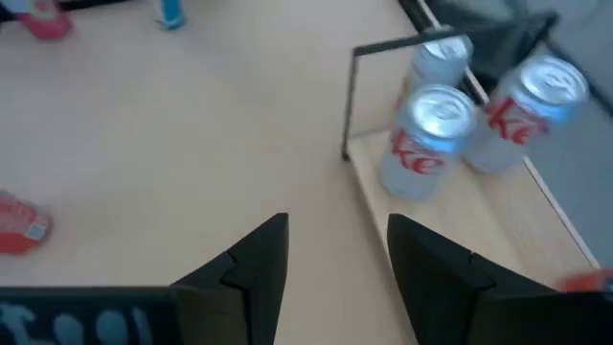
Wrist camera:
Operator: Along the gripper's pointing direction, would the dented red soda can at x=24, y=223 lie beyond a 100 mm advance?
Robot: yes
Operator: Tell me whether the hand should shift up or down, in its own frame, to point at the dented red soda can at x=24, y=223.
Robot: down
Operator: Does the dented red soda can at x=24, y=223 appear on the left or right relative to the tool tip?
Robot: left
